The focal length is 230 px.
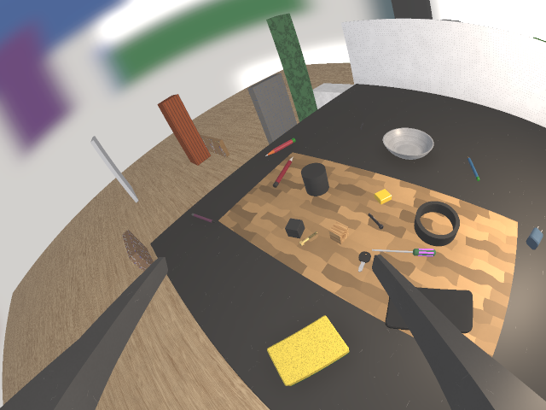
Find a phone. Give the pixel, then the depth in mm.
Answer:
(445, 302), 265 mm

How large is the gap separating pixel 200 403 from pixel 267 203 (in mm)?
1135

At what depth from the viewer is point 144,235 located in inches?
80.09

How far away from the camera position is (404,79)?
2.634 ft

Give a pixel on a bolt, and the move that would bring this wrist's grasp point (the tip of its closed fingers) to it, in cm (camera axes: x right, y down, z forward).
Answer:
(308, 238), offset (7.1, 3.7, 33.9)

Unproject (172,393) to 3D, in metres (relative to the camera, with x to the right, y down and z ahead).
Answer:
(-0.565, 1.060, 0.906)

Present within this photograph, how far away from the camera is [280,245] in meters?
0.47

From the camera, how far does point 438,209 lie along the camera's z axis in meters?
0.38

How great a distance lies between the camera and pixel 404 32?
642 millimetres

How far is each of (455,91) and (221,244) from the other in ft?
3.42

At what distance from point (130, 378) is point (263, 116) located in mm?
2038

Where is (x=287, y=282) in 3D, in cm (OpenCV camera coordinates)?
(2.6, 14.1, 40.3)

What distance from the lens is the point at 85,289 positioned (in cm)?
174.6

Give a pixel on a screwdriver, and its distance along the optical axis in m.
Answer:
(415, 252), 0.342 m

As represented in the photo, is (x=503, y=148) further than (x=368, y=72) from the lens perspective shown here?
No

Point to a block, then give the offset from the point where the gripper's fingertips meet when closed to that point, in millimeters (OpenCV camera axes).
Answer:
(339, 232), offset (123, 21, 301)

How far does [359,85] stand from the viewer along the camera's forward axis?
981 millimetres

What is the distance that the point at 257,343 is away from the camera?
33.4 centimetres

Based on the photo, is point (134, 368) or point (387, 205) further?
point (134, 368)

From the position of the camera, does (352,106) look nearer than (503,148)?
No

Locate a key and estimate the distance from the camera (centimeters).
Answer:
(363, 260), 37.9 centimeters

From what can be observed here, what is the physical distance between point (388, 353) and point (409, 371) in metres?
0.04

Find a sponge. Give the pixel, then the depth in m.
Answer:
(307, 351), 0.276 m
